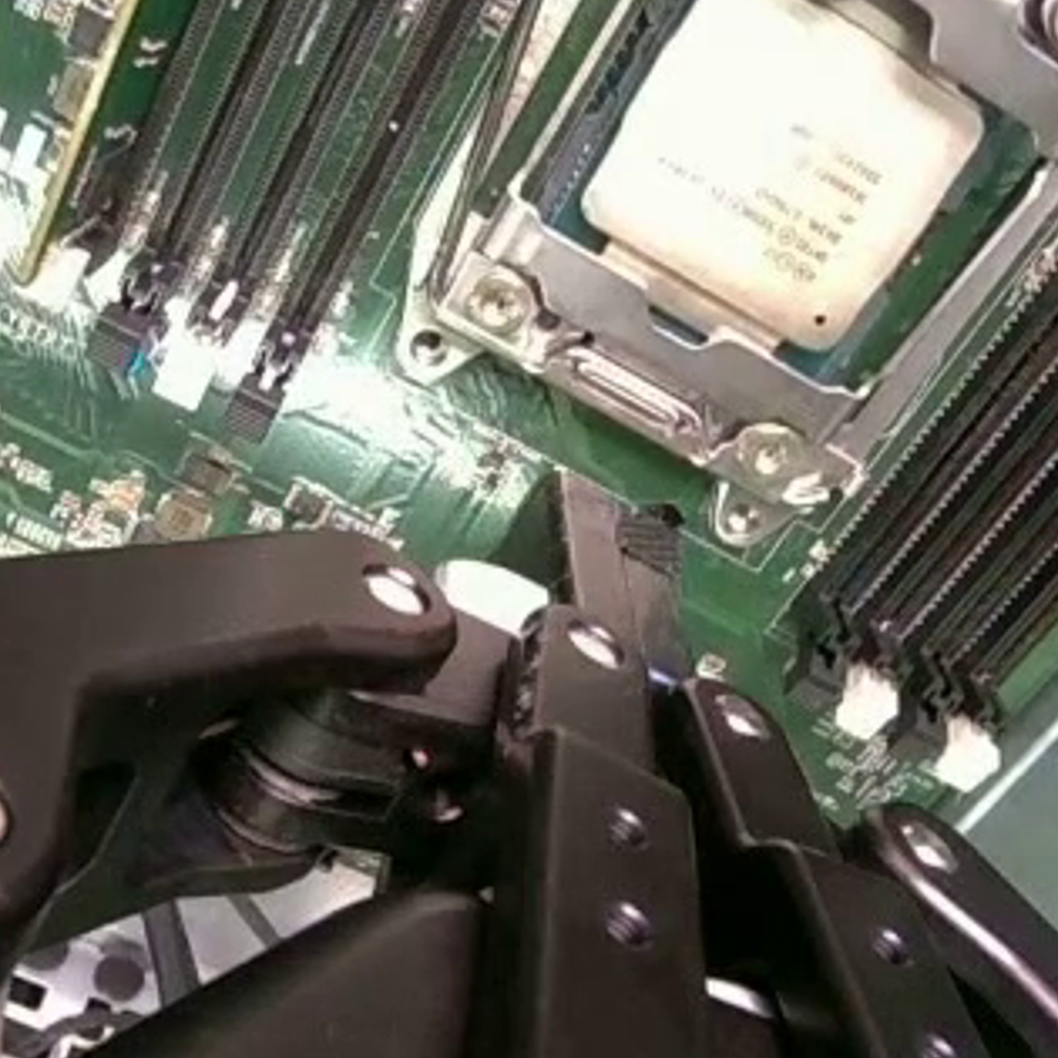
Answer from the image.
Give me the range from the camera to the chip near <780, 162>. Reply in plain English.
The range from the camera to the chip near <780, 162> is 0.175 m.

width check, the chip near <780, 162> vs 0.1 m: is it wider
Yes or no?
no

